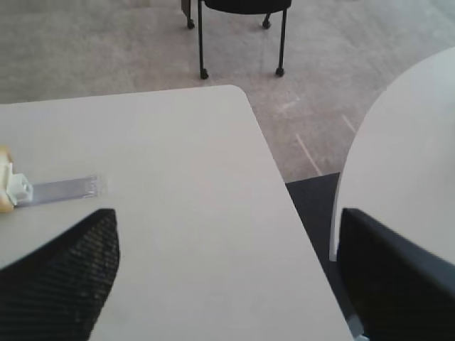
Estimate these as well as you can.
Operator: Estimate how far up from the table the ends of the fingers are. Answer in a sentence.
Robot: The tips are 35.3 cm up.
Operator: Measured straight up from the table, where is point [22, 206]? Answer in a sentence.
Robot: It's 0.0 cm up.
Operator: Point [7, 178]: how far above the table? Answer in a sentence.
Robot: Its height is 5.4 cm.
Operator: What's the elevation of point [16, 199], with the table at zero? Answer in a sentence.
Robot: Its height is 1.7 cm.
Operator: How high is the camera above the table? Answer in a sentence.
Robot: The camera is at 46.3 cm.
